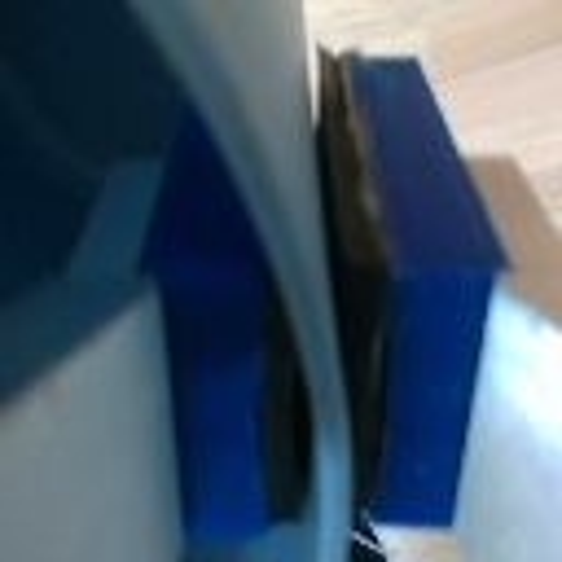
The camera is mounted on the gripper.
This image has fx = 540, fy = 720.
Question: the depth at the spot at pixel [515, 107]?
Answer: approx. 40.0cm

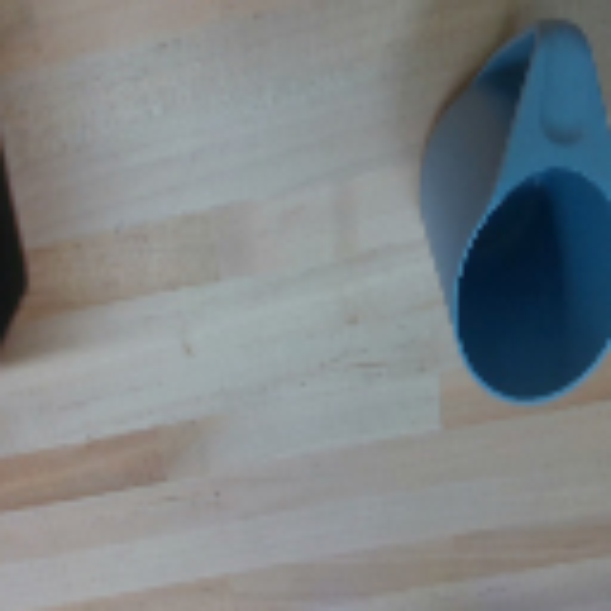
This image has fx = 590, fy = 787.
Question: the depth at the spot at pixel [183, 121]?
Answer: approx. 32.6cm

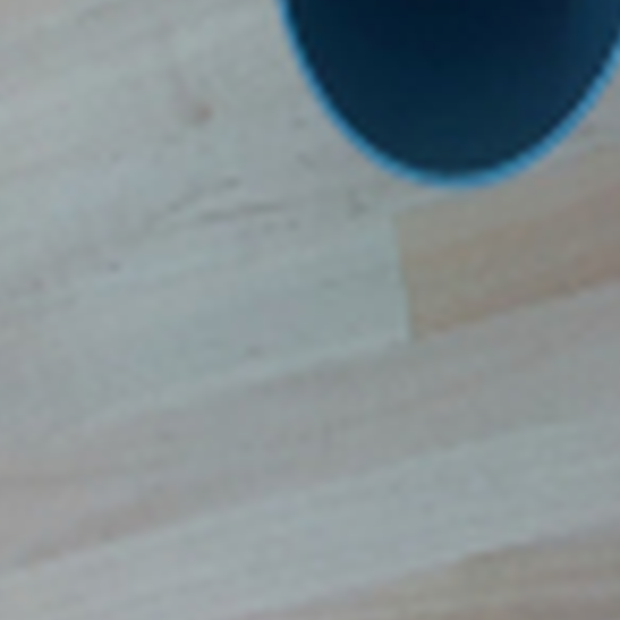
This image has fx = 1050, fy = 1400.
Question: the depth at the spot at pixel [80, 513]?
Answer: approx. 36.6cm

